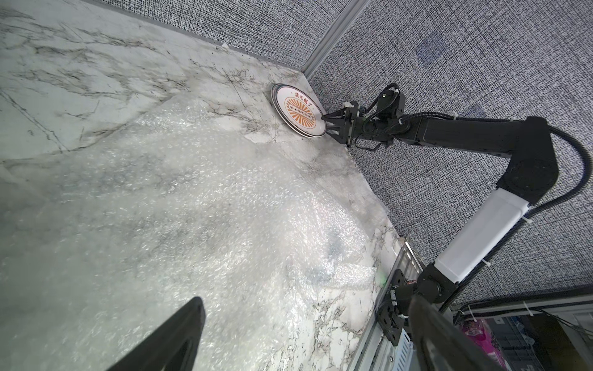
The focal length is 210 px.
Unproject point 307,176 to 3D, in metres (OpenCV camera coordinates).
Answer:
(0.013, -0.028, 0.517)

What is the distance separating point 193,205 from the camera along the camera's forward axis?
30.0 centimetres

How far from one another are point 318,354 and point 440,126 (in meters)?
0.46

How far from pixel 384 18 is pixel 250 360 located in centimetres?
87.6

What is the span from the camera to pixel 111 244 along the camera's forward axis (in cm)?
22.4

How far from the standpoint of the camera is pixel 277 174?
1.461 ft

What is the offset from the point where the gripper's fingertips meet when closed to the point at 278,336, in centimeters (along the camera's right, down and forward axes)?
(-3.5, 15.0, 20.3)

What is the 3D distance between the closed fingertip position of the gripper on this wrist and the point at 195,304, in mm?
47

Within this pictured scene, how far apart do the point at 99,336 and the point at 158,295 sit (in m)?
0.05

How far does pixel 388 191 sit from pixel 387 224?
0.415ft

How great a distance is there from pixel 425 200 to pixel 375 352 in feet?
1.60

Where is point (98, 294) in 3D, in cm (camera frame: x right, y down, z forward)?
(-20.0, 9.7, 20.2)

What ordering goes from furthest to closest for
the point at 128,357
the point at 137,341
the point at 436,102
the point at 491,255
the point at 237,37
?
1. the point at 436,102
2. the point at 237,37
3. the point at 491,255
4. the point at 137,341
5. the point at 128,357

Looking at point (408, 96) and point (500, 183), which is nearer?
point (500, 183)

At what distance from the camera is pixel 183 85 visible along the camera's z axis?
382 mm

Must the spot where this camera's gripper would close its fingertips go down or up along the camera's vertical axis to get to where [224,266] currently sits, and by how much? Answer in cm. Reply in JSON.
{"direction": "down", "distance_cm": 5.2}

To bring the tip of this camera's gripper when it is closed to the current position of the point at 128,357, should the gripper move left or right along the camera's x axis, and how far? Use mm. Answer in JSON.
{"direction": "left", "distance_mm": 52}

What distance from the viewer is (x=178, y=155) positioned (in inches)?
12.51

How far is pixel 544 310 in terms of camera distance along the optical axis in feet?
1.88

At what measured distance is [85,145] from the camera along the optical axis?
247mm

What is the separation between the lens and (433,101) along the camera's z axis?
63.7 cm

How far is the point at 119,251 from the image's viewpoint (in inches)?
8.91

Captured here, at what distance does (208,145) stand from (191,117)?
5.5 cm

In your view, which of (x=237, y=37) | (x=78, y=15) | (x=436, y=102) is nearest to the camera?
(x=78, y=15)

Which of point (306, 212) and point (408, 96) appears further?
point (408, 96)

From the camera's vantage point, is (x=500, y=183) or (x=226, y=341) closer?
(x=226, y=341)

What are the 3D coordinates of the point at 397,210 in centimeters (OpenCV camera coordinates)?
(35.0, 7.8, 76.4)
